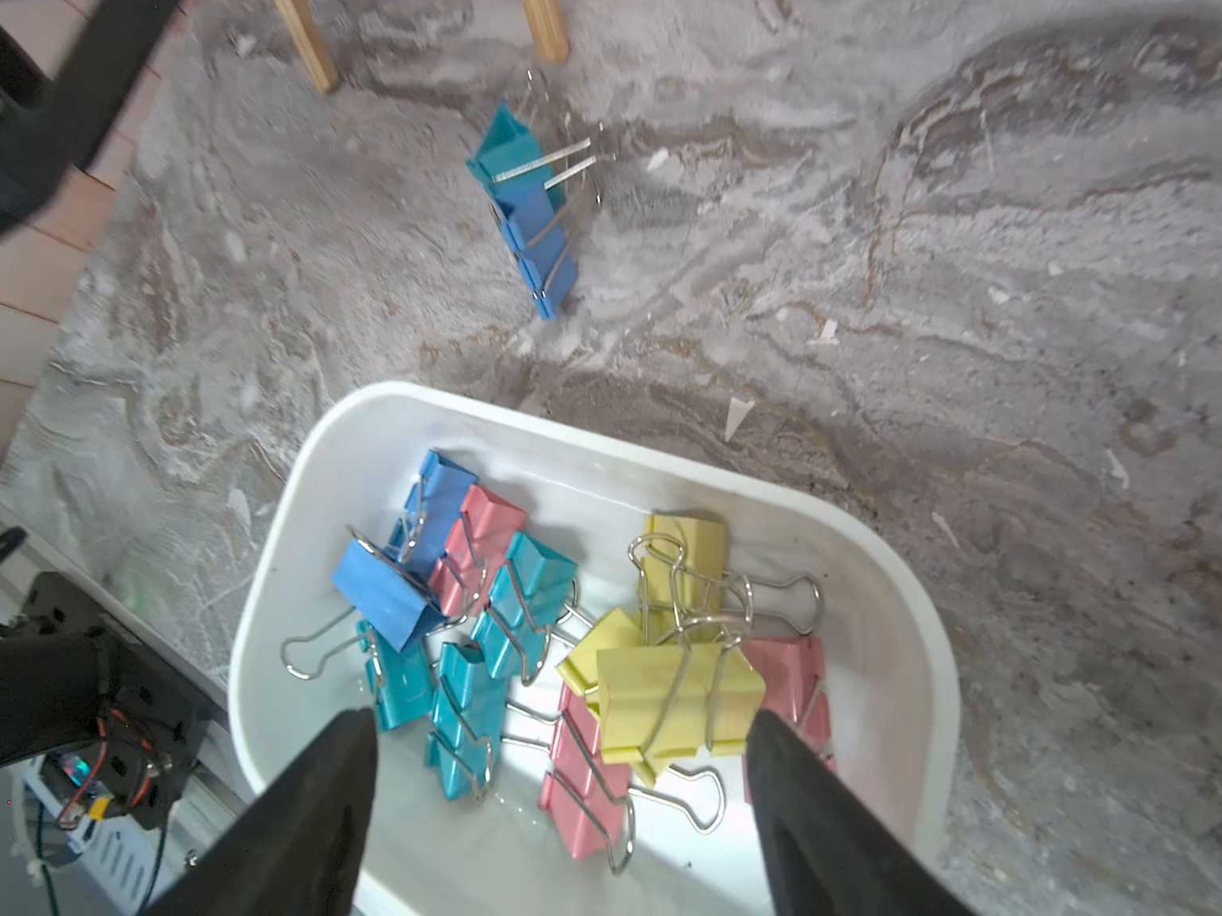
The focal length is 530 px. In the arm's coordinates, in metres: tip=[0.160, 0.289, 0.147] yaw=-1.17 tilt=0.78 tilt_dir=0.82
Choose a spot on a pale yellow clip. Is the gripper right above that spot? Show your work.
Pale yellow clip: at (641, 670)
Going straight down, the gripper lands at: (668, 661)
Error right in the picture ≈ -0.009 m
Error up in the picture ≈ -0.003 m
Picture right, in the arm's axes = (cos(yaw), sin(yaw)) = (cos(-1.17), sin(-1.17)) = (0.390, -0.921)
Picture up, in the arm's axes = (-sin(yaw), cos(yaw)) = (0.921, 0.390)
Move = error right × picture right + error up × picture up = -0.009 × (0.390, -0.921) + (-0.003) × (0.921, 0.390) = (-0.006, 0.007) m
Target = tip + move = (0.160, 0.289) + (-0.006, 0.007) = (0.154, 0.296) m
Distance to move = √((-0.006)² + 0.007²) = 0.009 m
Lined up (within 0.02 m)? 0.009 < 0.02, so yes
